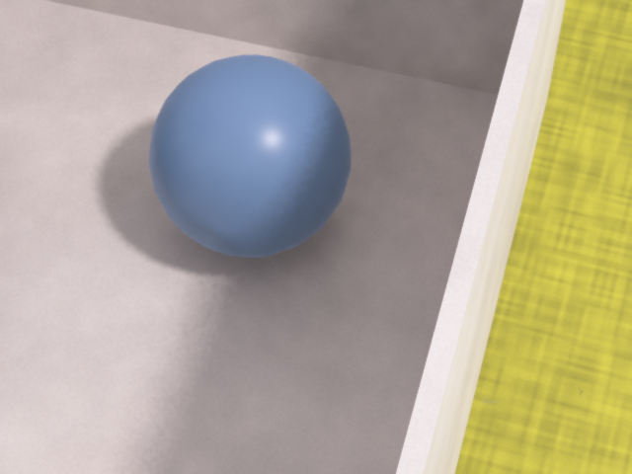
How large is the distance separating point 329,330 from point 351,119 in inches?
3.61

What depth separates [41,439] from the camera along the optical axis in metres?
0.535

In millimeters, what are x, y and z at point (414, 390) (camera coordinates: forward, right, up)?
(548, 32, -49)

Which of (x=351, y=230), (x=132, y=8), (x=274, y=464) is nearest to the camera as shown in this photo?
(x=274, y=464)

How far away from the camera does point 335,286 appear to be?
57.2cm

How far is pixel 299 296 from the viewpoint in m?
0.569

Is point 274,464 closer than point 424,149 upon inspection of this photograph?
Yes

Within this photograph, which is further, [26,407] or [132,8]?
[132,8]

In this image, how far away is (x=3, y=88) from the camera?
62.2 cm

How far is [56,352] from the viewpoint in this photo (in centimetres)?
55.4

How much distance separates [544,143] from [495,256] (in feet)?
0.519

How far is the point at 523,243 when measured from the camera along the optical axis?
1.928 feet

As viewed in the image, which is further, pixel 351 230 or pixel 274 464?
pixel 351 230

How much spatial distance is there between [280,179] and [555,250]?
110mm

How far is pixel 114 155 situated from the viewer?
604 mm

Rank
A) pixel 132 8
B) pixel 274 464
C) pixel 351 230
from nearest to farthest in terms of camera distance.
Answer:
pixel 274 464 < pixel 351 230 < pixel 132 8

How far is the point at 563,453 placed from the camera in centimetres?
53.8

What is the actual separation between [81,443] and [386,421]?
0.096 meters

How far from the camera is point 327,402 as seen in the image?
545 mm

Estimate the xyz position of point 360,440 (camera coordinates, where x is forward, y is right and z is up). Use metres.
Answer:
(0.536, 0.014, -0.064)

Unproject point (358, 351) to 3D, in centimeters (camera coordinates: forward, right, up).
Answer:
(55.6, 1.4, -3.7)

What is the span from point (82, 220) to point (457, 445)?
0.162m
